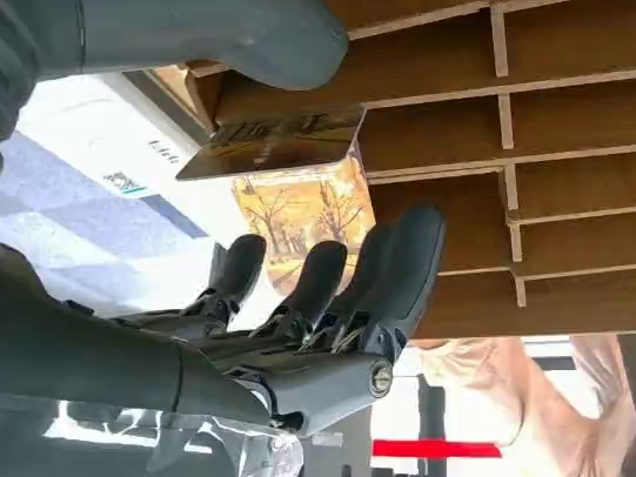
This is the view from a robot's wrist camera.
1. Which of these two is further from the camera: the point at (129, 264), the point at (500, 314)?
Options: the point at (500, 314) | the point at (129, 264)
the point at (129, 264)
2. For the log: distance between the point at (609, 295) and the point at (129, 264)?
Options: 120 centimetres | 243 centimetres
243 centimetres
3. In this image, which is closer: the point at (588, 287) or the point at (440, 408)?
Options: the point at (588, 287) | the point at (440, 408)
the point at (588, 287)
